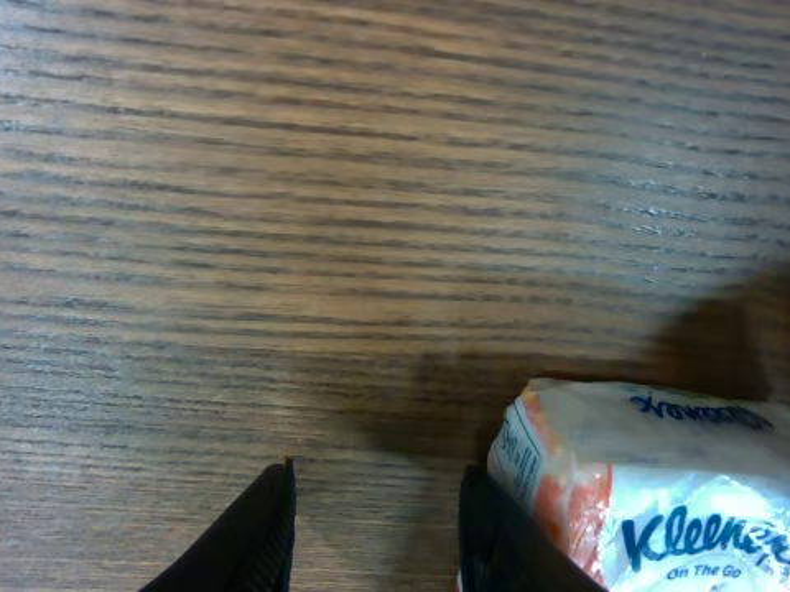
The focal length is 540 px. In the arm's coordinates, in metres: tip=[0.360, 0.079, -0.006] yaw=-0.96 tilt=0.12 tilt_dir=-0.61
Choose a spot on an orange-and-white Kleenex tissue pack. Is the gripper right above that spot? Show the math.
Orange-and-white Kleenex tissue pack: at (683, 487)
Going straight down, the gripper lands at: (372, 467)
Gap right in the image ≈ 0.042 m
Gap up in the image ≈ 0.015 m (measured in the arm's xy plane; from this camera angle, the point appears below the landing spot)
Image right, in the arm's axes = (cos(yaw), sin(yaw)) = (cos(-0.96), sin(-0.96)) = (0.574, -0.819)
Image up, in the arm's axes = (-sin(yaw), cos(yaw)) = (0.819, 0.574)
Move = gap right · image right + gap up · image up = 0.042 · (0.574, -0.819) + 0.015 · (0.819, 0.574) = (0.036, -0.026) m
Goal = tip + move = (0.360, 0.079) + (0.036, -0.026) = (0.396, 0.053) m
Length of the move = √(0.036² + (-0.026)²) = 0.044 m
Lined up (within 0.02 m)? 0.044 ≥ 0.02, so no
